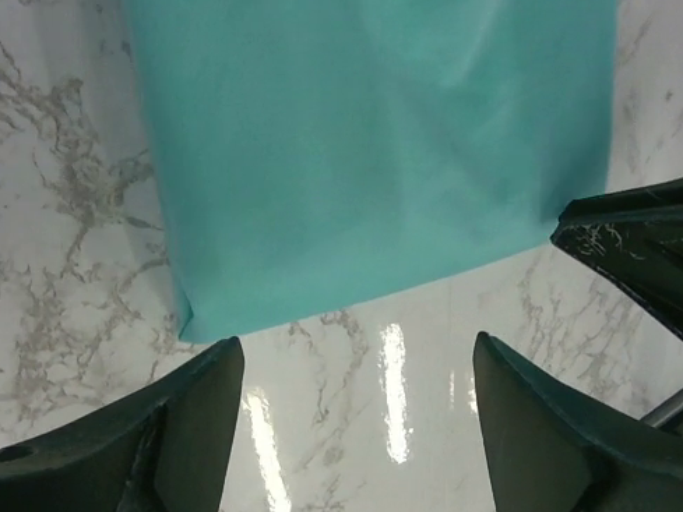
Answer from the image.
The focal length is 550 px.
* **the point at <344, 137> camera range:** 191 mm
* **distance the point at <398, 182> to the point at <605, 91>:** 130 mm
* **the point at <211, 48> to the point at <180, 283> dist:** 77 mm
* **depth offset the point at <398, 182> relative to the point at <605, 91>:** -54 mm
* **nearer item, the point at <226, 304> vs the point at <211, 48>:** the point at <211, 48>
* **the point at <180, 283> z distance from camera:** 189 mm
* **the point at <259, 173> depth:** 180 mm
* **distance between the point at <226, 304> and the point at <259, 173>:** 47 mm
